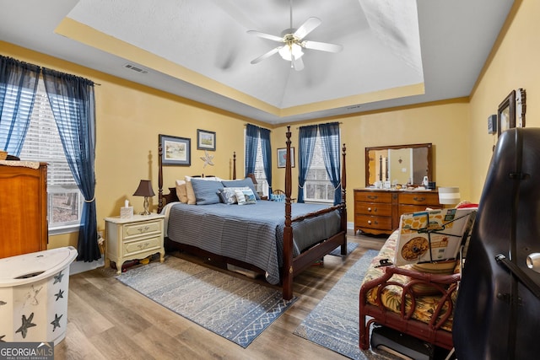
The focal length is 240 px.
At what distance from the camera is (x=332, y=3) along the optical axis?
10.3ft

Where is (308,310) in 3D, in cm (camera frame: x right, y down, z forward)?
(35, 118, 220)

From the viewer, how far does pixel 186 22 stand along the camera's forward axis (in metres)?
3.06

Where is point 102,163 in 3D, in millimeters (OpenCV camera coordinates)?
(-2217, -212, 3232)

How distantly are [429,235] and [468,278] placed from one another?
0.61 meters

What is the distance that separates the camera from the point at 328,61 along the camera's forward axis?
4309 millimetres

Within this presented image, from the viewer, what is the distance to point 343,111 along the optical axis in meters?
5.08

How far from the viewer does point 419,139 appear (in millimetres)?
4551

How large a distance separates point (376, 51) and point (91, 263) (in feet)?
16.8

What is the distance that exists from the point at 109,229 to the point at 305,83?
4.15 meters

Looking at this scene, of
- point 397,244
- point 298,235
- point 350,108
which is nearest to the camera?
point 397,244

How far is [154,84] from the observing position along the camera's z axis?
3.68 metres

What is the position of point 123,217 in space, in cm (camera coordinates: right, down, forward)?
(-188, 48, 313)

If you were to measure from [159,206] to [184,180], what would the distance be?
662 mm

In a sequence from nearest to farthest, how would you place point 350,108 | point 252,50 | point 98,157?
point 98,157 < point 252,50 < point 350,108

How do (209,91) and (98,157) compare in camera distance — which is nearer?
(98,157)

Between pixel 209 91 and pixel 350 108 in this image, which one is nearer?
pixel 209 91

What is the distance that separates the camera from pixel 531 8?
62.4 inches

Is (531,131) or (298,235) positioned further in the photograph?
(298,235)

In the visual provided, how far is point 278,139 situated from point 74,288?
4.88 m

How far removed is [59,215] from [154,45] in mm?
2386

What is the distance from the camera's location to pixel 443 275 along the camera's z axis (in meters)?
1.44

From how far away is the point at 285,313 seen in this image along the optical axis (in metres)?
2.17
